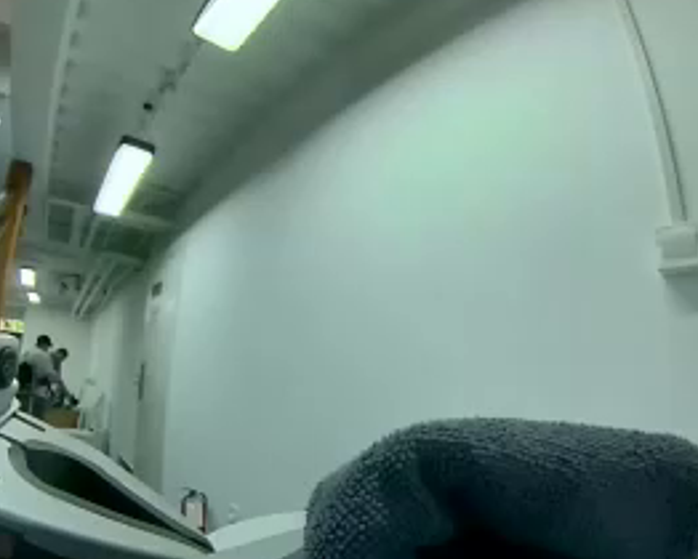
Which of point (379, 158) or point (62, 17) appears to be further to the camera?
point (62, 17)

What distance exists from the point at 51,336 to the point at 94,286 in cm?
77.1

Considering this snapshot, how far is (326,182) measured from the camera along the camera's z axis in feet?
5.44

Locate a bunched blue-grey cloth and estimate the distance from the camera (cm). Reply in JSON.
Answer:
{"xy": [518, 491], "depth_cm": 6.3}

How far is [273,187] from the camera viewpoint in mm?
2080

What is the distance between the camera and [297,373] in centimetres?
152.8

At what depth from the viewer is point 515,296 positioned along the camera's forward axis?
0.87 metres

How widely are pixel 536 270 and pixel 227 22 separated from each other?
128.3 centimetres

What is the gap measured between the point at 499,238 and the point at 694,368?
0.52 meters

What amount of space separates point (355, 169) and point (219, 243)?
138.1 centimetres

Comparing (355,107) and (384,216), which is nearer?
(384,216)

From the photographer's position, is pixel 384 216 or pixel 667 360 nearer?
pixel 667 360

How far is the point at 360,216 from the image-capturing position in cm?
141.7

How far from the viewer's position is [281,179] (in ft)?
6.63

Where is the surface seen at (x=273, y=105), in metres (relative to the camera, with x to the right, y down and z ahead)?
(-0.453, -1.039, 2.340)

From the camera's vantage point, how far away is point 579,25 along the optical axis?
34.04 inches

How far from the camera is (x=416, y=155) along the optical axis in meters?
1.25

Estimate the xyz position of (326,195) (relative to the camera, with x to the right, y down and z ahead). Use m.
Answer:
(-0.093, -0.340, 1.636)
